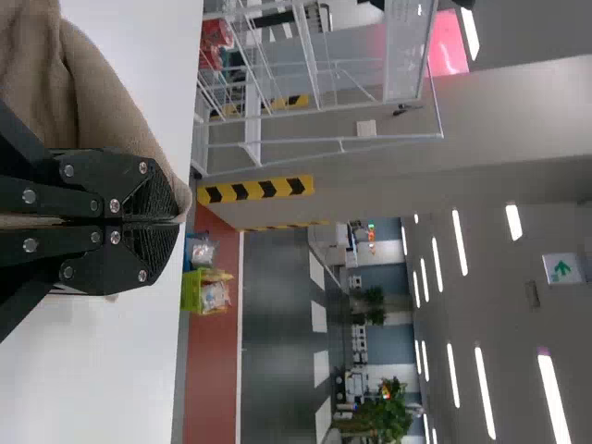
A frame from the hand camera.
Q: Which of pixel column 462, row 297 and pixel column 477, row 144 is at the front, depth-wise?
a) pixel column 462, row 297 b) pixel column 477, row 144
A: b
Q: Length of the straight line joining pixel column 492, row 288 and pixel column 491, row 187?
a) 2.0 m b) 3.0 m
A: b
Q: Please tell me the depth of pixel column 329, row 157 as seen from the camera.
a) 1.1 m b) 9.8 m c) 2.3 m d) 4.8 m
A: c
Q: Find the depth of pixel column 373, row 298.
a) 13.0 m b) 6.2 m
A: a
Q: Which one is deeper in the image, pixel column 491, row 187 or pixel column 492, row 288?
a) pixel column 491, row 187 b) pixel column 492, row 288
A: b
